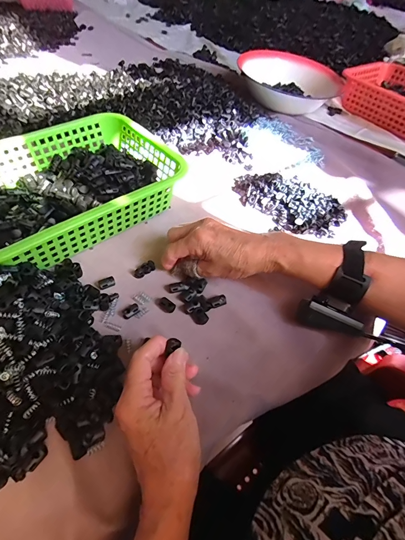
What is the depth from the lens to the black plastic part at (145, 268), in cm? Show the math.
Edges: (133, 276), (154, 263)
Physical size across the view: about 3.2 cm
Size in pixels = sqrt((154 - 133)^2 + (276 - 263)^2) = 25 px
Focal length: about 310 px
Depth = focal length * physical size / size in pixels = 310 * 3.2 / 25 = 39.7 cm
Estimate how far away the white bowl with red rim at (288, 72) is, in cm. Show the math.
Edges: (237, 64), (340, 93)
Physical size across the view: about 26.1 cm
Size in pixels = sqrt((340 - 237)^2 + (93 - 64)^2) = 107 px
Depth = focal length * physical size / size in pixels = 310 * 26.1 / 107 = 75.6 cm
